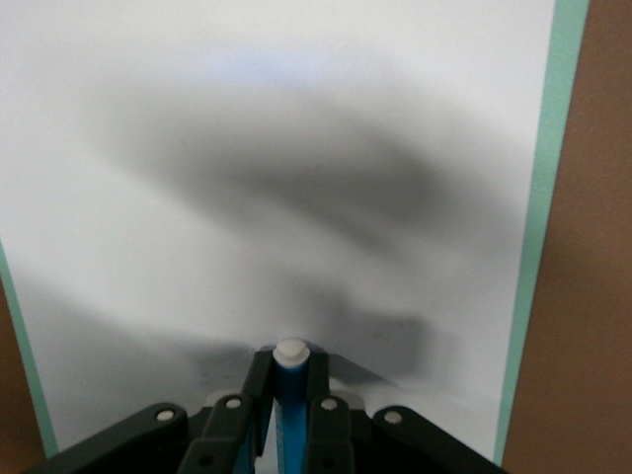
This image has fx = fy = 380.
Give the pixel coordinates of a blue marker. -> x=288, y=421
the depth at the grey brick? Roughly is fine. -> grey brick not visible
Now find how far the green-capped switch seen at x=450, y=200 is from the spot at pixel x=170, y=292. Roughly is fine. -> not in the image
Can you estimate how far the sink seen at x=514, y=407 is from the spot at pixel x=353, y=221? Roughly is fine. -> sink not found
